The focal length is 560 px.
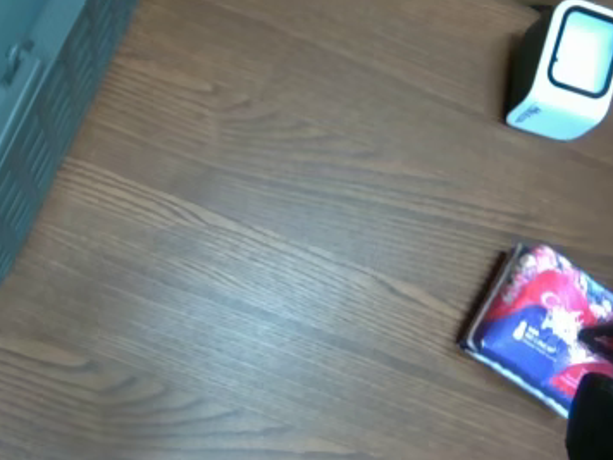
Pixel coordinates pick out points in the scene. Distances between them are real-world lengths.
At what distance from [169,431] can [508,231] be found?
394 millimetres

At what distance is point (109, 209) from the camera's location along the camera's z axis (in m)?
0.50

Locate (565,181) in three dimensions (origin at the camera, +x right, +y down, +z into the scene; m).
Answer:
(0.287, -0.054, 0.641)

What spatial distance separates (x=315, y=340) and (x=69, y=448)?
23.0 centimetres

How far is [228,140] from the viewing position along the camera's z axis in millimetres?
542

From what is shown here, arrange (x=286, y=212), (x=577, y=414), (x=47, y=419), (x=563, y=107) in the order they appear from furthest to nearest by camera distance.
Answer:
1. (x=563, y=107)
2. (x=286, y=212)
3. (x=47, y=419)
4. (x=577, y=414)

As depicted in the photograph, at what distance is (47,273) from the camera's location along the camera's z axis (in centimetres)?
47.4

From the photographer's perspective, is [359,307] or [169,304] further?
[359,307]

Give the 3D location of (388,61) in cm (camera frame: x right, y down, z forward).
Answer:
(8.8, -18.4, 60.9)

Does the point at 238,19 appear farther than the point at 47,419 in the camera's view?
Yes

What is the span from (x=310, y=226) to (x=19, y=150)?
0.32 metres

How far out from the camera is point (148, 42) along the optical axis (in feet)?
1.77

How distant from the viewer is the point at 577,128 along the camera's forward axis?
610 millimetres

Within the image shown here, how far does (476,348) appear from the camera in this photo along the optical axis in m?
0.55

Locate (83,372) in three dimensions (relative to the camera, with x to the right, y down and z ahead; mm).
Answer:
(-190, 121, 467)

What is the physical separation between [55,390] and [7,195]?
227 millimetres

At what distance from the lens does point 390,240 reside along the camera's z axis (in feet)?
1.87

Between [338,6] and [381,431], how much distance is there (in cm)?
43.9

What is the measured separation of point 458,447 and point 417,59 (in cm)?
40.0

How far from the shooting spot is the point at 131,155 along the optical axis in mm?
513

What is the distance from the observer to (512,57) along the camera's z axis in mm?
654

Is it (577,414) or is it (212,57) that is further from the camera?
(212,57)

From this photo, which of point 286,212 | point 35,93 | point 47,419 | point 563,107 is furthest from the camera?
point 563,107
